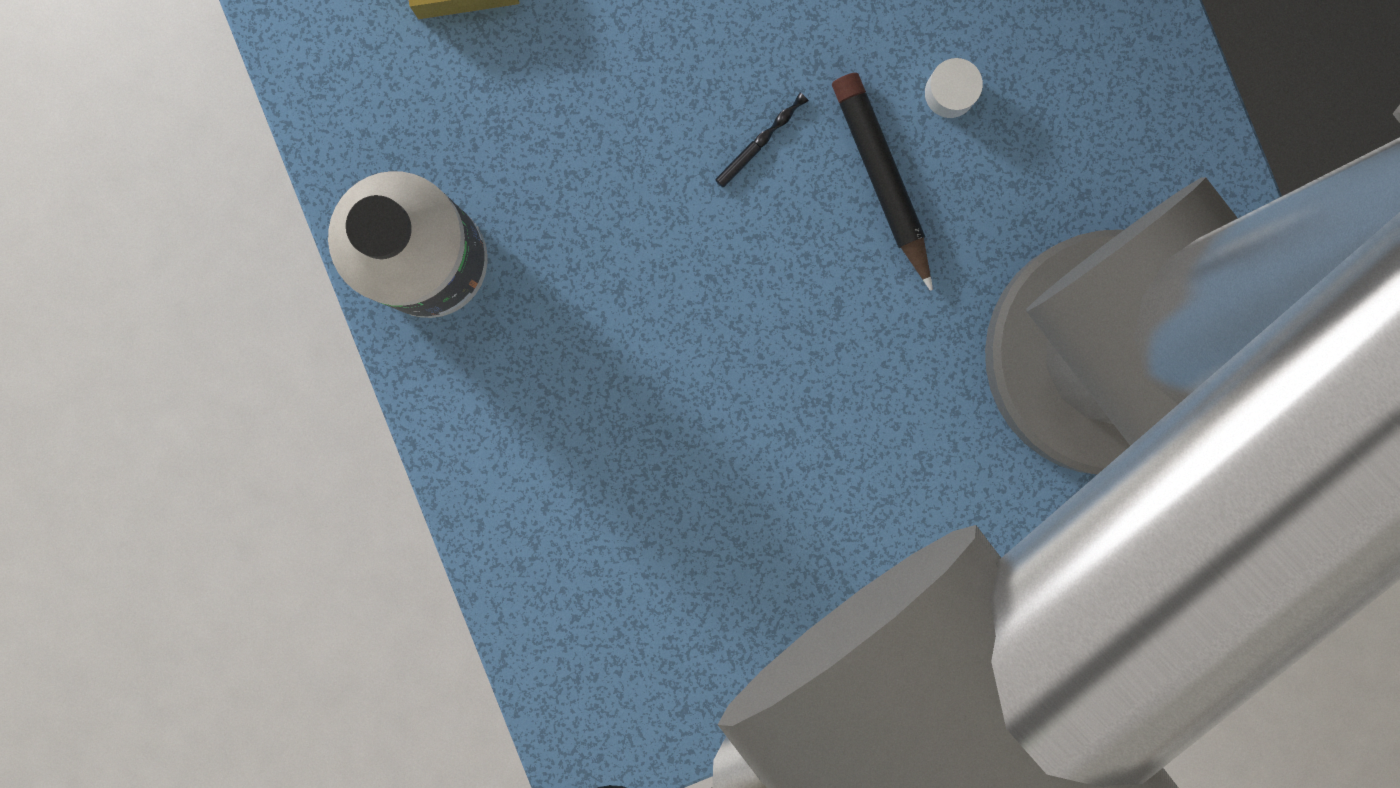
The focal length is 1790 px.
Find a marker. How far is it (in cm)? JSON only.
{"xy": [883, 171], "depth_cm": 101.6}
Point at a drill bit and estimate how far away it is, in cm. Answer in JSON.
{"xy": [758, 143], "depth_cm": 102.8}
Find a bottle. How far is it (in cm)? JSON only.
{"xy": [407, 245], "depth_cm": 88.5}
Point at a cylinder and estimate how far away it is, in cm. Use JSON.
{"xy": [953, 88], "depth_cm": 100.7}
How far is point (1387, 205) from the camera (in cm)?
58.1
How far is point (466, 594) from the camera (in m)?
1.03
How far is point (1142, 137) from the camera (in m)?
1.03
